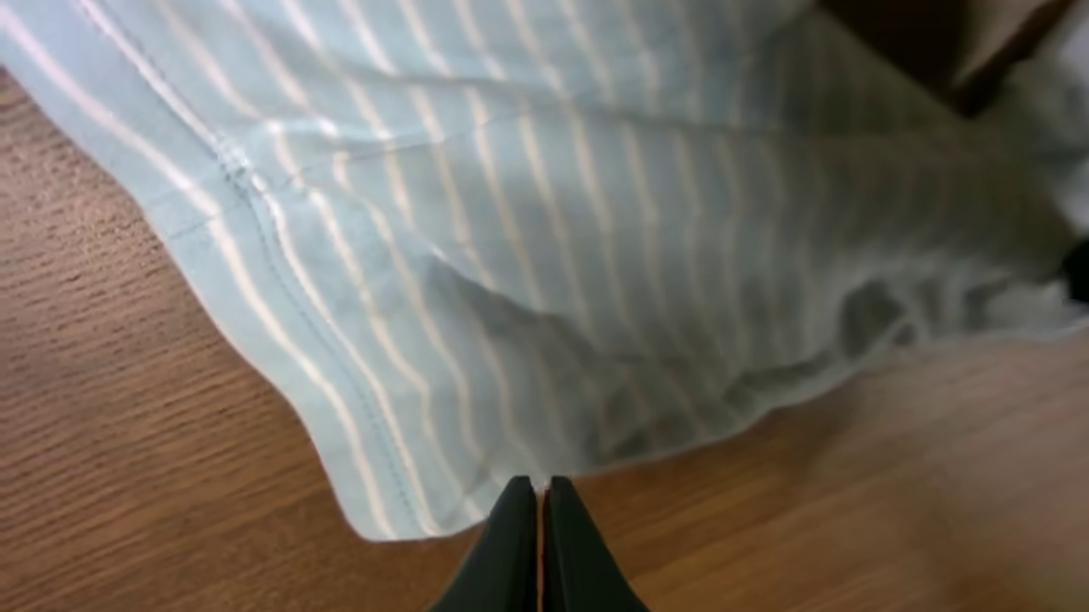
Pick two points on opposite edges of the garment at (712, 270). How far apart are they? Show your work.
True size: about 22.5 cm
Opposite edges: (181, 270), (1057, 270)
Size in pixels = 1057 - 181 = 876 px
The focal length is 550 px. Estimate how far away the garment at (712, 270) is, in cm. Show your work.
Depth = focal length * true size / size in pixels = 550 * 22.5 / 876 = 14.1 cm
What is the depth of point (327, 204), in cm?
12.1
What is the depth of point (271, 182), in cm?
11.7
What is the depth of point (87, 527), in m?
0.138
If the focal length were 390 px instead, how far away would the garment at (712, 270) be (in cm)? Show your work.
Depth = focal length * true size / size in pixels = 390 * 22.5 / 876 = 10.0 cm
